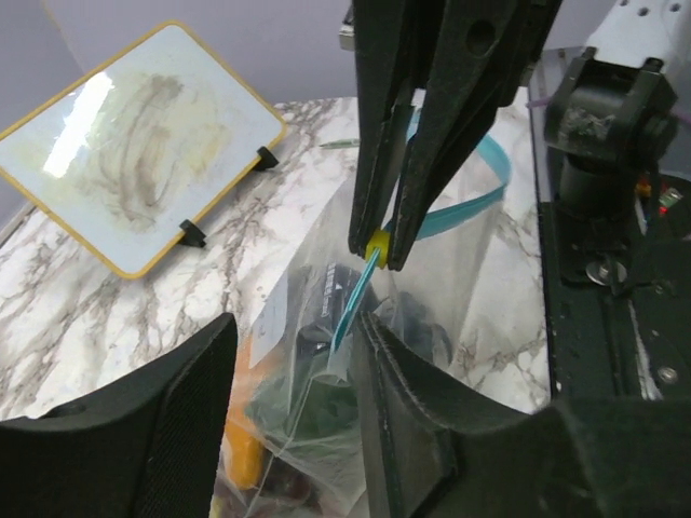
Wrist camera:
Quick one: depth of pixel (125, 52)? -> 560 mm
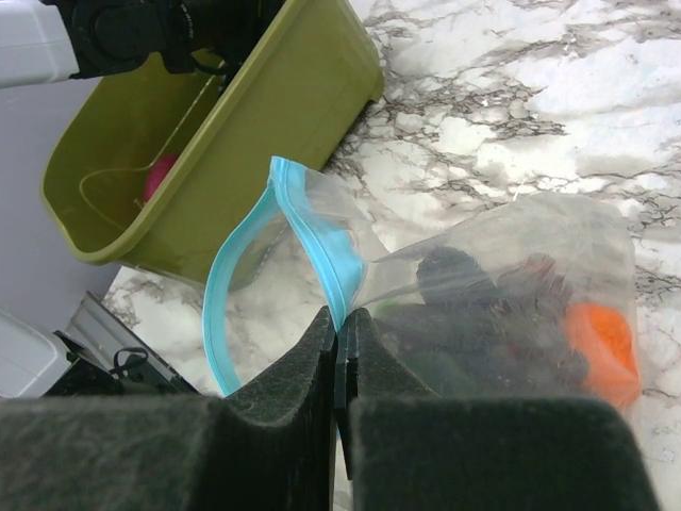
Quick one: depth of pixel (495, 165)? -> 415 mm
